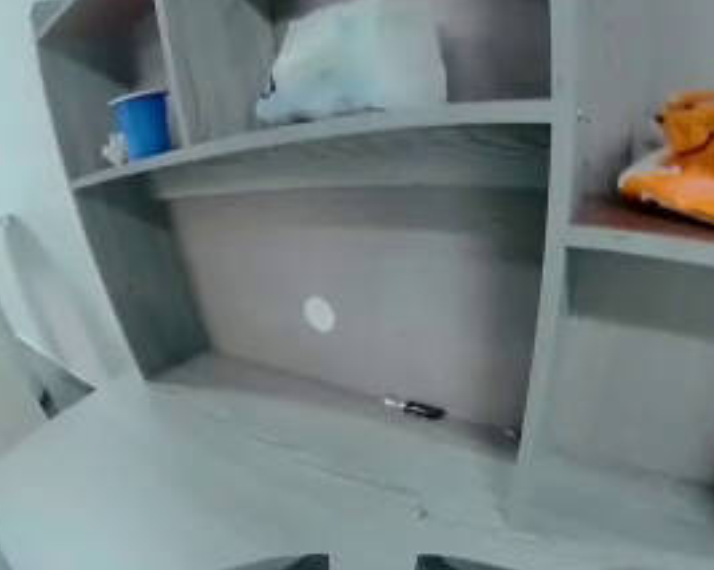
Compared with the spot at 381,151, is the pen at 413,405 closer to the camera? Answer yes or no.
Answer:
no
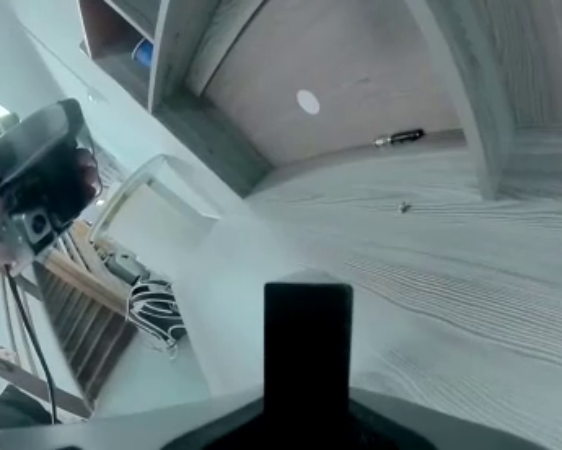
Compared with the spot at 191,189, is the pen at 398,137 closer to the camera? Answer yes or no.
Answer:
yes
